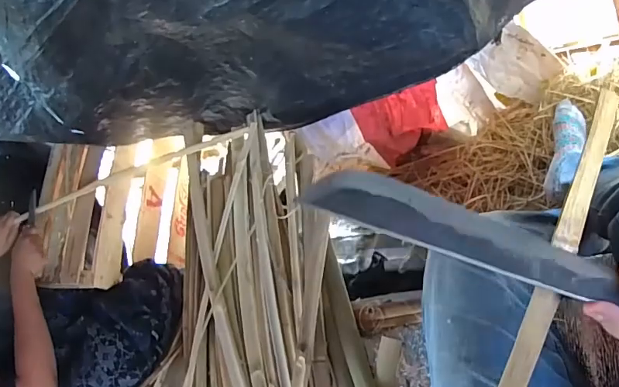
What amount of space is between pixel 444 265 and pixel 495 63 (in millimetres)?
616

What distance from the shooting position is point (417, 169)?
1.22m

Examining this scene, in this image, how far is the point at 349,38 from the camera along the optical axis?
28.04 inches

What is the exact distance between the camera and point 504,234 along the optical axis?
33.1 cm

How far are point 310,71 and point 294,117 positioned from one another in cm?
15.1

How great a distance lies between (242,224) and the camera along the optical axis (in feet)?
2.86

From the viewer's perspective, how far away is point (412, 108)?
0.97m

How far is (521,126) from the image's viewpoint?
1037 millimetres

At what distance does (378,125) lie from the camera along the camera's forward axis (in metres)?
1.07

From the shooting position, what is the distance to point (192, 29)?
0.70 metres

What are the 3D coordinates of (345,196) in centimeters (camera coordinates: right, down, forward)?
(2.6, 0.2, 34.3)

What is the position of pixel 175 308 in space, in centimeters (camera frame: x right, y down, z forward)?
(-29.4, 22.8, 95.7)

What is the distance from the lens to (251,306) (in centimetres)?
80.5

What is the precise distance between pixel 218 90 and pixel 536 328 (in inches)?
29.84

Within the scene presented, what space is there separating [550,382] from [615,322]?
19.1cm

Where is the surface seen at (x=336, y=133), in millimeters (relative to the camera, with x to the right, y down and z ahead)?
(57, -132, 1063)
